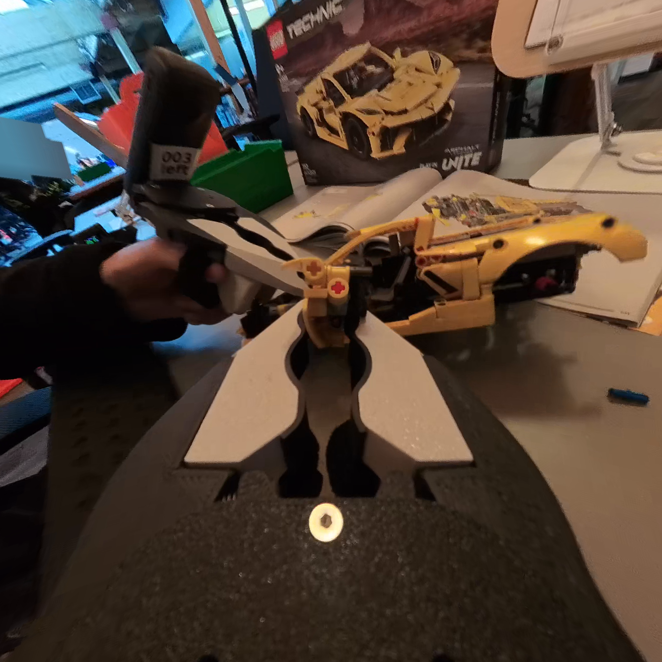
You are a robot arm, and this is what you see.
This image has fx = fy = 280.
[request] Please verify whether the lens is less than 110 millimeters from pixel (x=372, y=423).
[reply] Yes
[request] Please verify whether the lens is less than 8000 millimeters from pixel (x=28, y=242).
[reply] Yes
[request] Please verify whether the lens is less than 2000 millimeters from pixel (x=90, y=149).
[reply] No
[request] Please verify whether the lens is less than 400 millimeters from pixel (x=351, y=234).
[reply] Yes
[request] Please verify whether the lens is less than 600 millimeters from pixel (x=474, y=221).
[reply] Yes
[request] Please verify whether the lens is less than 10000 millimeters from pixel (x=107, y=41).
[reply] Yes
